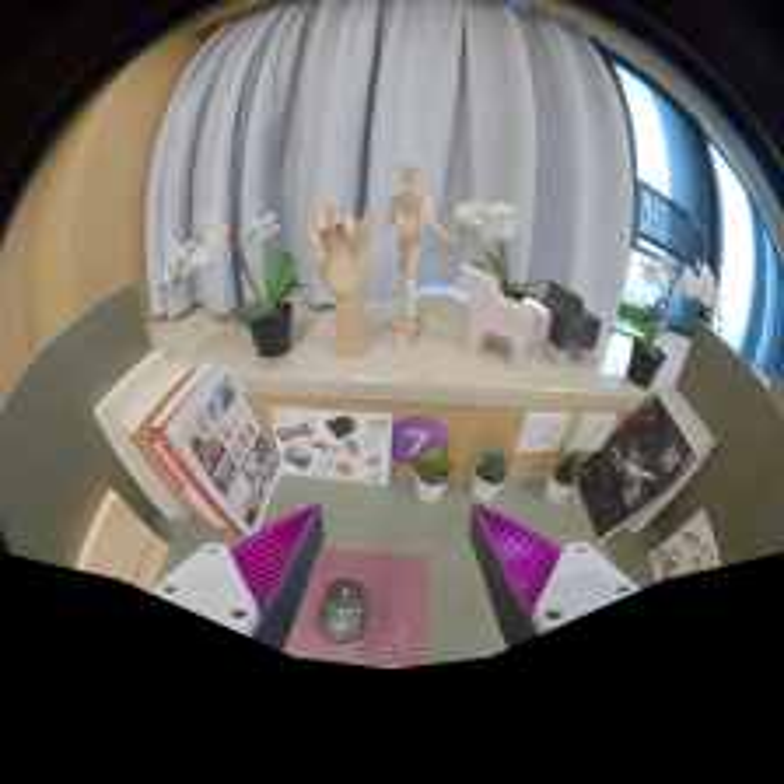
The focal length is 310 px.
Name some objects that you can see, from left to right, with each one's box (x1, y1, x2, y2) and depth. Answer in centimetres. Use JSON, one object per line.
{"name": "red and white book", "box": [154, 364, 280, 536], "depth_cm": 38.2}
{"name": "white potted orchid", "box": [161, 210, 298, 357], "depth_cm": 40.8}
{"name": "white sticker sheet", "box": [270, 406, 392, 483], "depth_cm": 52.7}
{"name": "pink mouse pad", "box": [284, 546, 427, 668], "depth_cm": 32.8}
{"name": "wooden hand model", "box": [308, 203, 374, 360], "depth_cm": 41.0}
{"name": "gray computer mouse", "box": [318, 578, 368, 644], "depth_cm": 33.4}
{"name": "wooden mannequin figure", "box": [385, 161, 455, 336], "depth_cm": 45.0}
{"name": "small potted succulent", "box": [416, 448, 452, 500], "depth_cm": 49.2}
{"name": "white horse figurine", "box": [455, 262, 532, 368], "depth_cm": 47.7}
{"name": "white potted orchid", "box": [455, 200, 536, 301], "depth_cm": 44.8}
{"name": "small potted succulent", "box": [472, 452, 511, 500], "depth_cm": 49.7}
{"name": "white wall socket", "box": [514, 413, 570, 452], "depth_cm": 49.6}
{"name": "small potted succulent", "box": [542, 452, 581, 504], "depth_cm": 49.5}
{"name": "white wall socket", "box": [570, 413, 616, 452], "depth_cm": 48.6}

